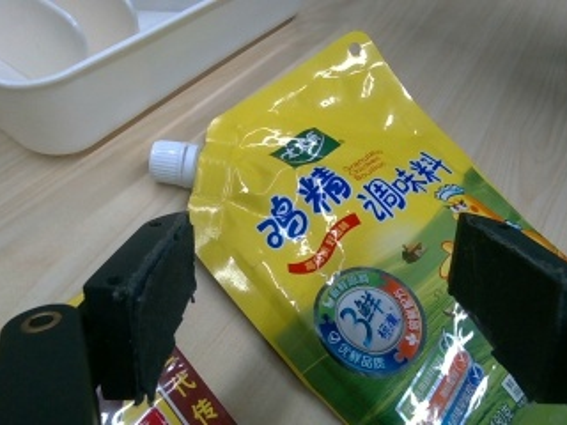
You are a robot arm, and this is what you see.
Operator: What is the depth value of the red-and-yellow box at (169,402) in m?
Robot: 0.117
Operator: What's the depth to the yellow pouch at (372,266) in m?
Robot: 0.158
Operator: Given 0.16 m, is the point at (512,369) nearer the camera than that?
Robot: Yes
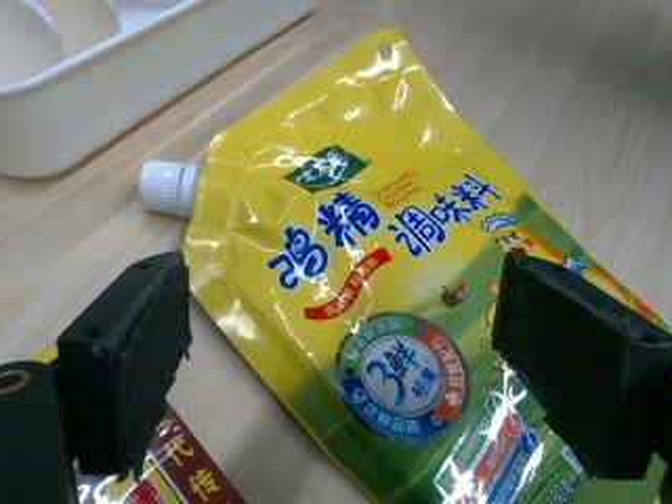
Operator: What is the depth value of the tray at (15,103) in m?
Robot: 0.138
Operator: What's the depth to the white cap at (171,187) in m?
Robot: 0.168
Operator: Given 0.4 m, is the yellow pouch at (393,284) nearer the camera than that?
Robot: Yes
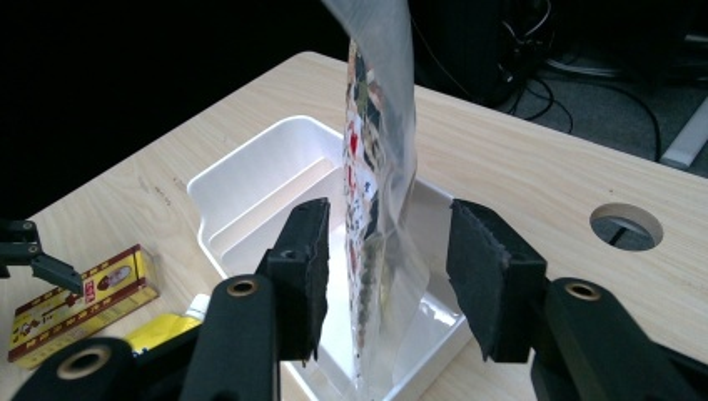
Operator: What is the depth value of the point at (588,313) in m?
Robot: 0.061
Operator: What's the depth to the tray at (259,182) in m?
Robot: 0.342
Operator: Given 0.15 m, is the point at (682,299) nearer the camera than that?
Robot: No
